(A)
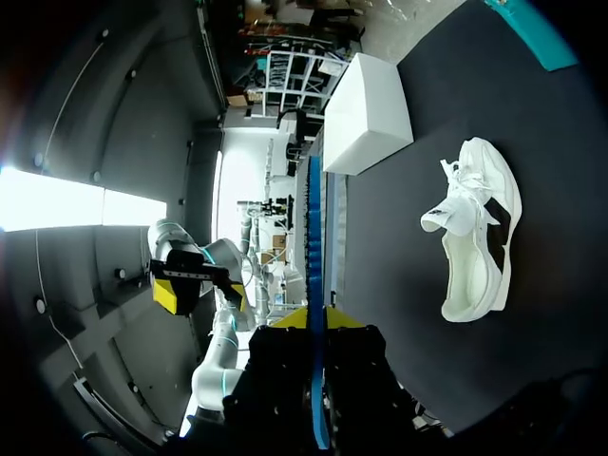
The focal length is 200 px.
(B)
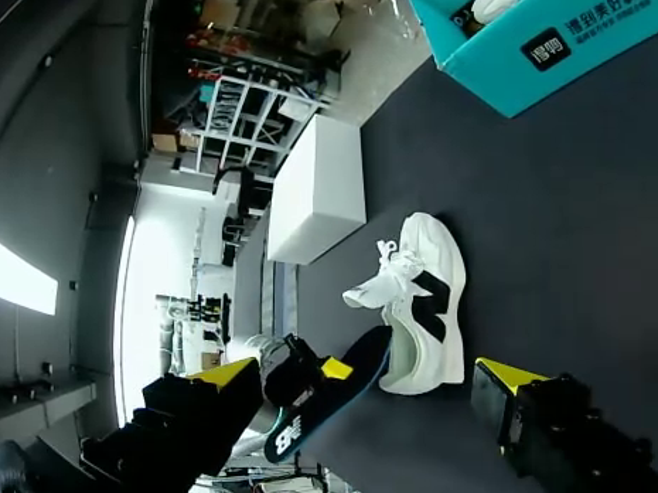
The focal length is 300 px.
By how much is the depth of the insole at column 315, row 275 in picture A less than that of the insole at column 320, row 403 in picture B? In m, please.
0.27 m
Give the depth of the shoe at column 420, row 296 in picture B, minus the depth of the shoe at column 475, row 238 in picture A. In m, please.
0.21 m
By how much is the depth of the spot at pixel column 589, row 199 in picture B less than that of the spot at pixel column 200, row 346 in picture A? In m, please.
3.91 m
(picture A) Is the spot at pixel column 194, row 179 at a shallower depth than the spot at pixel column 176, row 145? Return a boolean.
false
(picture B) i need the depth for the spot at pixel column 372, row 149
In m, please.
0.72 m
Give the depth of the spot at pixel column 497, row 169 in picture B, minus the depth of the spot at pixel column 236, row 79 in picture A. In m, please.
-2.04 m
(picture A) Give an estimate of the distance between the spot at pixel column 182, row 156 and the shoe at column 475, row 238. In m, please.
5.02 m
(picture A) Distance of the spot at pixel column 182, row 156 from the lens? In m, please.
3.55 m
